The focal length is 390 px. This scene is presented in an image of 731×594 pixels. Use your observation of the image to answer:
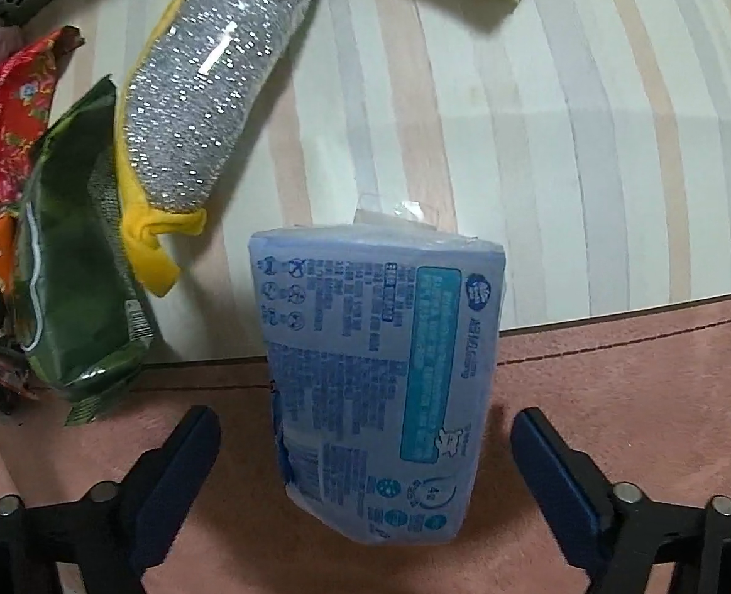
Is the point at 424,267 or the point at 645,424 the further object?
the point at 645,424

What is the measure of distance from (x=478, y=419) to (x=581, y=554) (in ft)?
0.18

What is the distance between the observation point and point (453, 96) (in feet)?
0.43

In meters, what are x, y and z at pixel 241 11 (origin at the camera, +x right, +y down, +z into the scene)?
(-0.044, -0.102, 0.105)

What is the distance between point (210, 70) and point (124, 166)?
0.04 m

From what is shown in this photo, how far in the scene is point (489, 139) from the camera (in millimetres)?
133

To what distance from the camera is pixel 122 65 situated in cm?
14.3

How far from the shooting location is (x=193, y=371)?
0.16 metres

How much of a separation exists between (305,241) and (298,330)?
0.03 m

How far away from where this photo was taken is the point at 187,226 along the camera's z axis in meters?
0.12

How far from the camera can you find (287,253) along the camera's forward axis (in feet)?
0.36

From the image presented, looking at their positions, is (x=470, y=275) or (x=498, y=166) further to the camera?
(x=498, y=166)

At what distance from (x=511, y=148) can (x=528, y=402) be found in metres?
0.10

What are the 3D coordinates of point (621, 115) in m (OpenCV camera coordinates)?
(0.106, -0.076, 0.122)

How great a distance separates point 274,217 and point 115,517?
119 mm

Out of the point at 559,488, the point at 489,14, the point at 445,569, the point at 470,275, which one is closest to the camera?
the point at 559,488

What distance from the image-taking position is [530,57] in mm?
124

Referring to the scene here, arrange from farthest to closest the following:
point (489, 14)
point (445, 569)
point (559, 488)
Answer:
point (445, 569)
point (489, 14)
point (559, 488)

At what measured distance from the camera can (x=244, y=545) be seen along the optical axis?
0.18 meters

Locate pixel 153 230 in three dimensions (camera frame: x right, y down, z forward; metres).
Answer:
(-0.070, -0.022, 0.113)

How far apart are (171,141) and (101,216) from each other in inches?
1.70

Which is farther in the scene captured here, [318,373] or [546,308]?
[546,308]

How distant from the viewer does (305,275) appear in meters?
0.11
